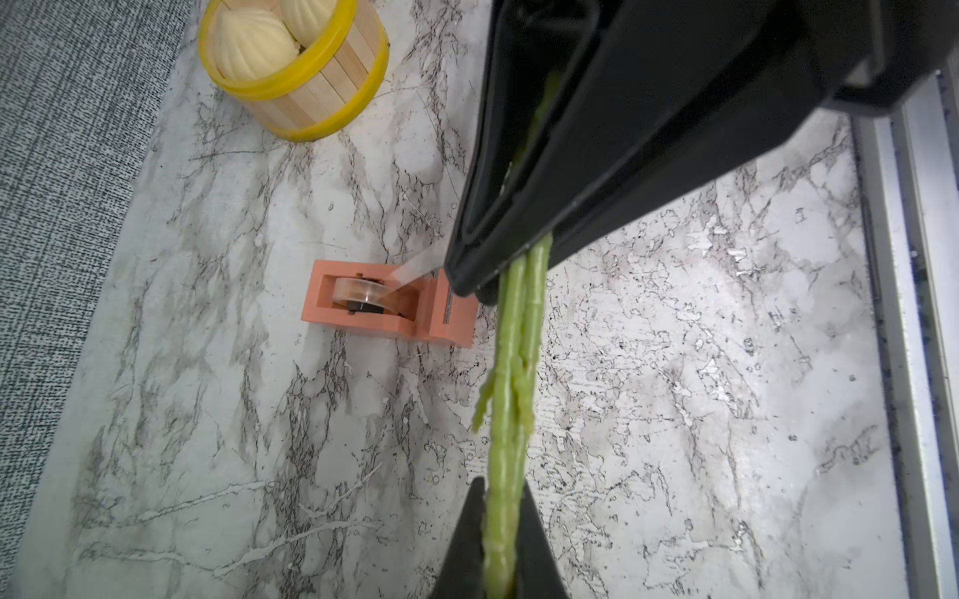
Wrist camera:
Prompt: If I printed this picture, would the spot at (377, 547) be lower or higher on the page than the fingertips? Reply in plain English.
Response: In the picture, the spot at (377, 547) appears lower than the fingertips.

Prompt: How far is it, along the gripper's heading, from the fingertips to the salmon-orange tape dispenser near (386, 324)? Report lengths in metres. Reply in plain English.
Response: The gripper's remaining advance to be level with the salmon-orange tape dispenser near (386, 324) is 0.129 m.

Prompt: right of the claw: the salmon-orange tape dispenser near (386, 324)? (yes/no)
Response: no

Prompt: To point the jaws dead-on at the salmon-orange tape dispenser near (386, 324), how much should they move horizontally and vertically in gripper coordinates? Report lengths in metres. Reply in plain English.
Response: The sideways and vertical offset from the gripper's axis to the salmon-orange tape dispenser near (386, 324) is 0.068 m left and 0.022 m down.

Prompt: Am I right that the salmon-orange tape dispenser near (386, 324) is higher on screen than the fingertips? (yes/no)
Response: Yes.

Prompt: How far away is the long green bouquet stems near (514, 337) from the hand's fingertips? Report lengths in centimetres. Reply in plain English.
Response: From the end effector fingertips to the long green bouquet stems near (514, 337) it is 4.8 cm.

